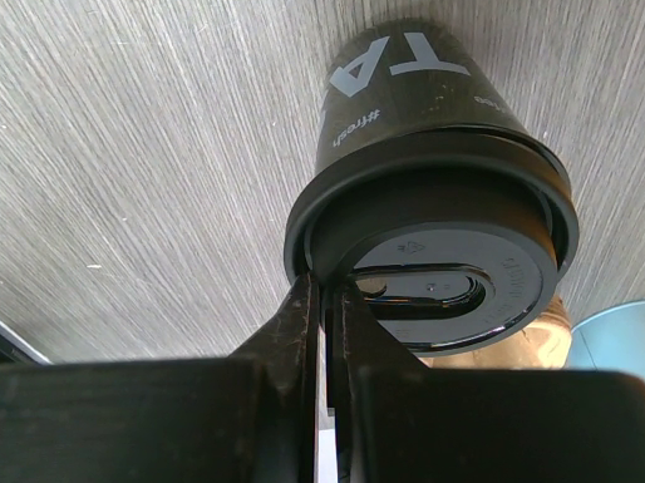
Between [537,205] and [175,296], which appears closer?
[537,205]

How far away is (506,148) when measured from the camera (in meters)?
0.121

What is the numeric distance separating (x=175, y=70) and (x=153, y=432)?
0.687ft

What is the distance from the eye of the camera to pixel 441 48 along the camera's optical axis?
172mm

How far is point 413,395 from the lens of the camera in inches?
1.29

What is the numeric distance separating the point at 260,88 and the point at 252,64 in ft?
0.040

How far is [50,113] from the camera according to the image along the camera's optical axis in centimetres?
22.9

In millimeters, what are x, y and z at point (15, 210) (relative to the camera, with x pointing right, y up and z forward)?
(-171, 18, 277)

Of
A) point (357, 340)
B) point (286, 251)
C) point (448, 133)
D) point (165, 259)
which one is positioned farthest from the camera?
point (165, 259)

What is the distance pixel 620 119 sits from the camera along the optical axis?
247 mm

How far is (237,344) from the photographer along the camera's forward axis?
0.413 metres

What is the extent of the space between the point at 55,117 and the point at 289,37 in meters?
0.117

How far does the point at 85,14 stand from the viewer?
19.3cm

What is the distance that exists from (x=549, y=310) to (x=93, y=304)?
303mm

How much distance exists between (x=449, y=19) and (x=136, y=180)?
17.6cm

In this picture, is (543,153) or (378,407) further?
(543,153)

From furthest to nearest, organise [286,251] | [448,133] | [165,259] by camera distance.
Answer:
[165,259] > [286,251] > [448,133]

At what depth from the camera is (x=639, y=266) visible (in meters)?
0.353

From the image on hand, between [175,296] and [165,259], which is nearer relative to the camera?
[165,259]

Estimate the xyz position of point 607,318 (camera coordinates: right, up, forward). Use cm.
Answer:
(23.6, -6.3, 39.7)

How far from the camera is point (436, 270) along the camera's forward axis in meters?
0.134

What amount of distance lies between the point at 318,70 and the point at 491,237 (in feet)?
0.425

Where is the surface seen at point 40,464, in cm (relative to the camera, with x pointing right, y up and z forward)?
(-1.7, -1.4, 3.1)
